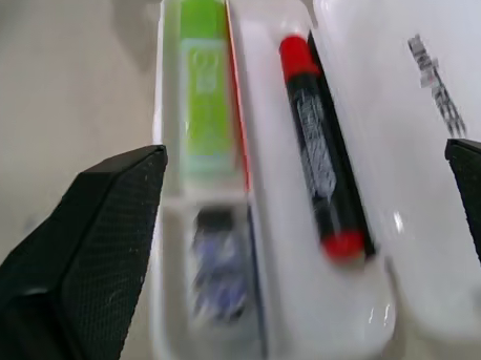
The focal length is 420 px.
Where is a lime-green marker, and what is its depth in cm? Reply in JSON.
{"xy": [207, 145], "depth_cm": 18.0}
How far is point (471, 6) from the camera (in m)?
0.167
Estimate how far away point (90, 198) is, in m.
0.069
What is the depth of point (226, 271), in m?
0.167
